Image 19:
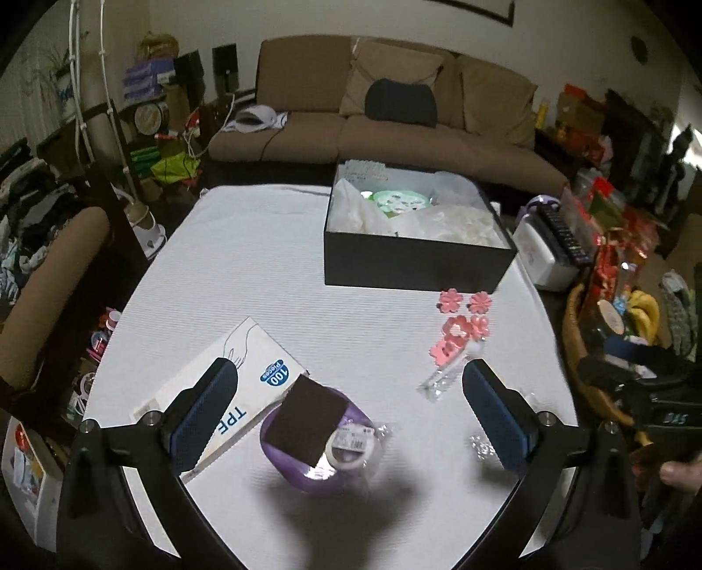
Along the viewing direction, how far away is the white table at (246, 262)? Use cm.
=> That's 49.3 centimeters.
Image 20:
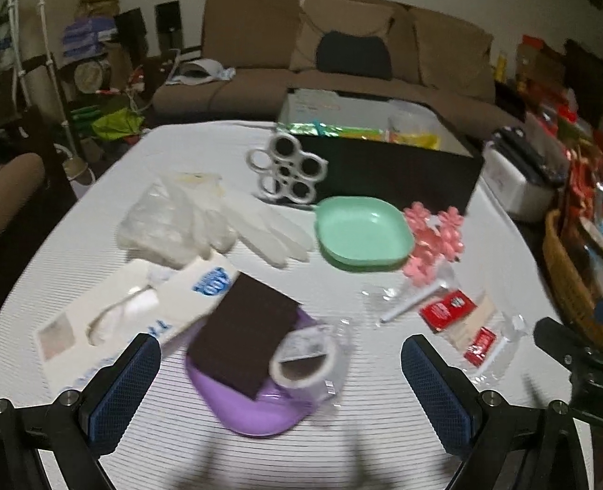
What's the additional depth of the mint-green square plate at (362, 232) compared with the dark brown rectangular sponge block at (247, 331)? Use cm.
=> About 15.7 centimeters further away.
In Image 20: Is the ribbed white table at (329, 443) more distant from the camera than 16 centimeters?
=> yes
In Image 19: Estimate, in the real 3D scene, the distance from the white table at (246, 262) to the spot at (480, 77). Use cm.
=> I get 161.6 centimeters.
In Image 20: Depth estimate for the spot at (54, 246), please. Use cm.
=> Maybe 34.7 centimeters.
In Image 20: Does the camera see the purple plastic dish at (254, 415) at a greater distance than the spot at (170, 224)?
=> no
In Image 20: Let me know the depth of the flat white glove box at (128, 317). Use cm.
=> The flat white glove box at (128, 317) sits about 26.0 centimeters away.
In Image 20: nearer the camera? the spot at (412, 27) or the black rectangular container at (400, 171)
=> Looks like the black rectangular container at (400, 171).
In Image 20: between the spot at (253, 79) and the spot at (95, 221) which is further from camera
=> I'd go with the spot at (253, 79).
